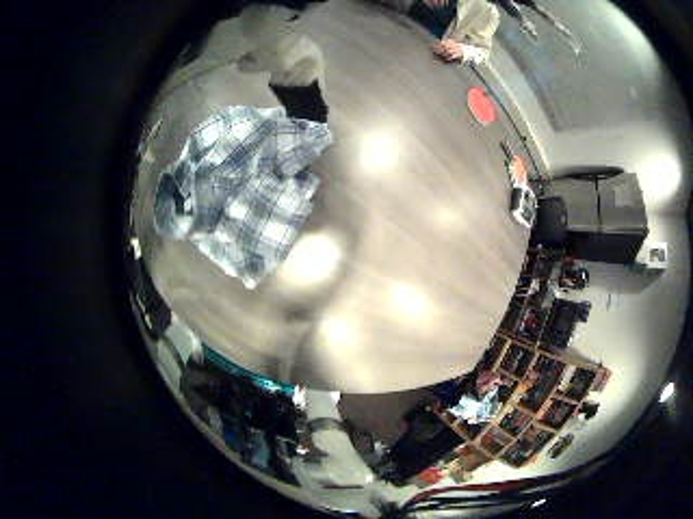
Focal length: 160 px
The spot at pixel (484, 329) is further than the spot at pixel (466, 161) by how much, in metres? 0.084
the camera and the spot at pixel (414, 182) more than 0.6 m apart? No.
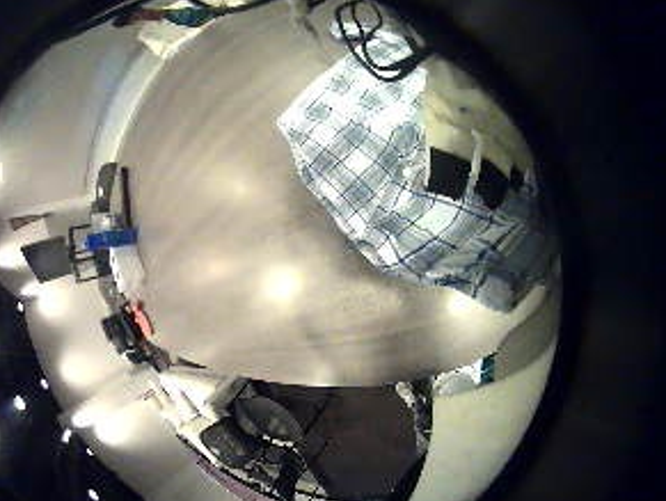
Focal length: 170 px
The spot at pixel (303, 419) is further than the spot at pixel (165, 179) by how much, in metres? 0.874
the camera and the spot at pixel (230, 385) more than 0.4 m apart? Yes.
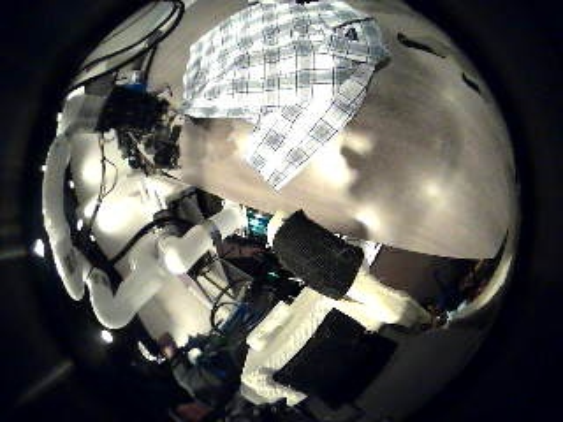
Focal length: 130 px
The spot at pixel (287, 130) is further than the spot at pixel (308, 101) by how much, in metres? 0.038
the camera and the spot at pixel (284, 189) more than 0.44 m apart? No.
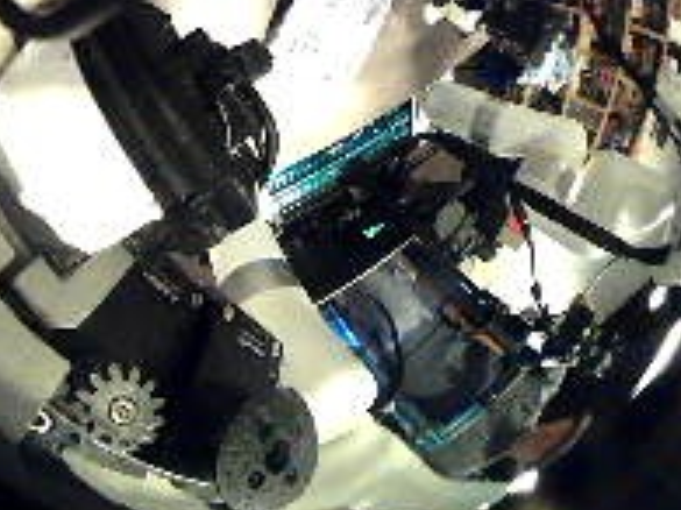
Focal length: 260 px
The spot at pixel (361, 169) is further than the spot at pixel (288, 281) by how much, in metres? 0.180
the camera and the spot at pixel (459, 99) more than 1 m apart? No.
